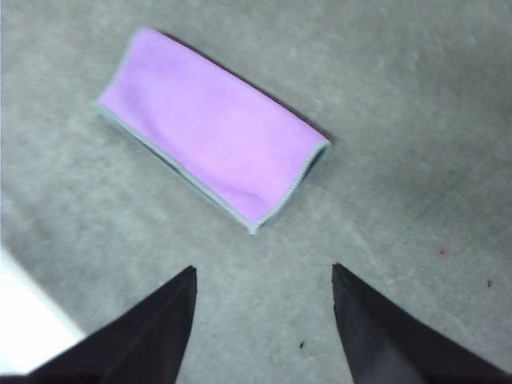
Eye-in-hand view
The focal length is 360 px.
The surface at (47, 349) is zero centimetres above the floor.
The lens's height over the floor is thirty-one centimetres.
